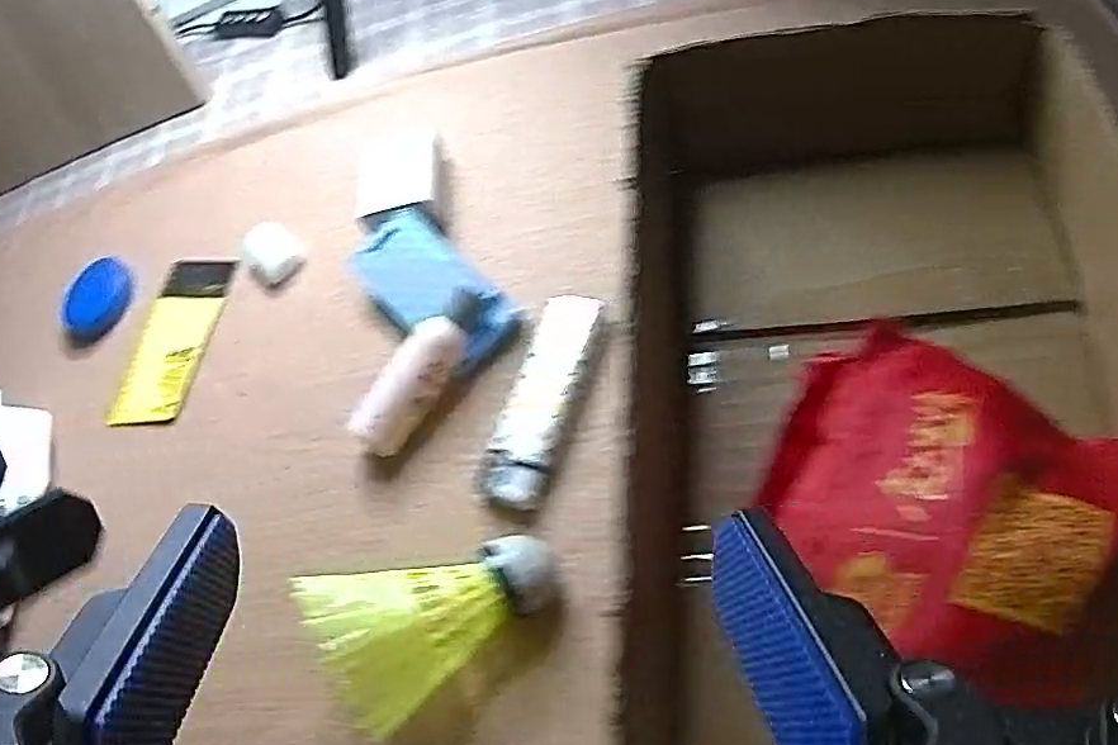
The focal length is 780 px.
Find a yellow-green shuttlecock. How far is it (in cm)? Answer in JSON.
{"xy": [393, 636], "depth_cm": 21.6}
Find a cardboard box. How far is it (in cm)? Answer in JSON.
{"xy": [936, 172], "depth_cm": 26.6}
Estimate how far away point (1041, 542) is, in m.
0.15
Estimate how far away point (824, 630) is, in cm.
8.0
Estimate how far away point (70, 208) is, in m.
0.51
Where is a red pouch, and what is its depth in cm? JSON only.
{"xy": [922, 487], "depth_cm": 17.2}
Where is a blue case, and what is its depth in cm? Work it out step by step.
Pixel: (407, 264)
Edge pixels: (398, 326), (465, 258)
Size in pixels = √((465 - 398)² + (326 - 258)²) = 95 px
Real size ≈ 3.9 cm
Depth = focal length × real size / size in pixels = 780 × 3.9 / 95 = 32.0 cm
